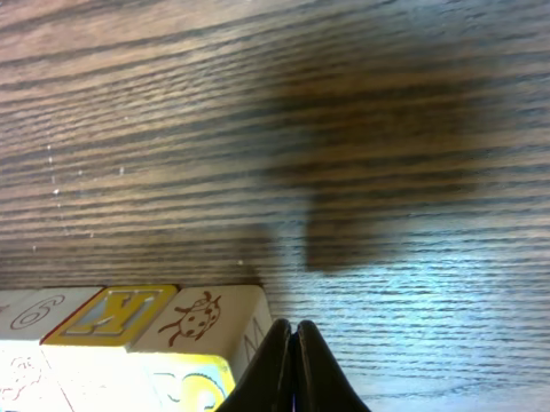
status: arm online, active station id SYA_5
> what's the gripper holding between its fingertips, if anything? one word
nothing
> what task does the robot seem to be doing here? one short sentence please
it seems to be lining up or pushing toy blocks on a table.
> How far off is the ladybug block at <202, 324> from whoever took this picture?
It's 4.1 inches away.
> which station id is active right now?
station SYA_5
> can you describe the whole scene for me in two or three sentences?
a row of pale toy blocks with printed pictures and characters sits at the lower left of a dark, streaky wood-grain surface. black gripper tips poke in from the bottom edge, and a soft shadow falls across the otherwise empty surface.
